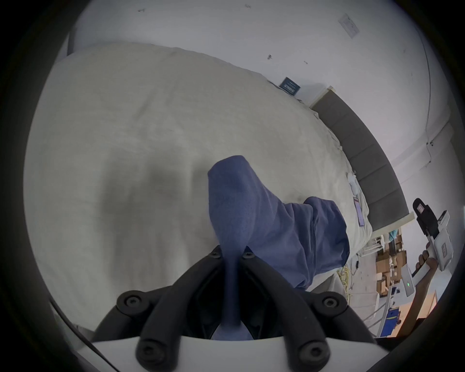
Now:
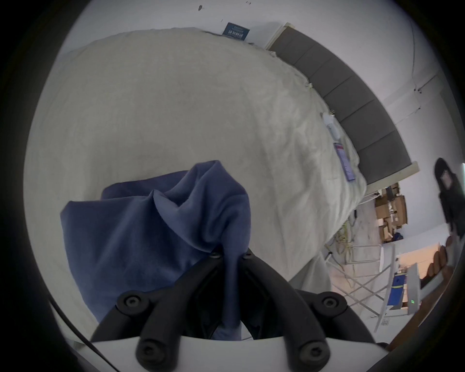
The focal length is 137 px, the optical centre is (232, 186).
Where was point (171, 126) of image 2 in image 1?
[288, 170]
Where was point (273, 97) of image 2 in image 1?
[323, 160]
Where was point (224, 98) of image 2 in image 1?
[304, 158]
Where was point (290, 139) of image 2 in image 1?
[331, 191]
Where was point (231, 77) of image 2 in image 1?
[303, 141]
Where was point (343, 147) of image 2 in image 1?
[359, 200]
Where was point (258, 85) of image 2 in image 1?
[315, 150]
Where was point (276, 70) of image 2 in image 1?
[321, 134]
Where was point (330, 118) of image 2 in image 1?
[353, 177]
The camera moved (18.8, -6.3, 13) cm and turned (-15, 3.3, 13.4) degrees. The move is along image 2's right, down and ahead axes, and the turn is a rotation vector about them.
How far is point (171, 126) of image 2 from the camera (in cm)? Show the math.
Match in image 1: (288, 170)
Lens distortion: too large to triangulate
Depth ~ 17.6 cm
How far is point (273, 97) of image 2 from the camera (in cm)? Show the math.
Match in image 1: (323, 160)
Lens distortion: too large to triangulate
Depth ~ 32.5 cm
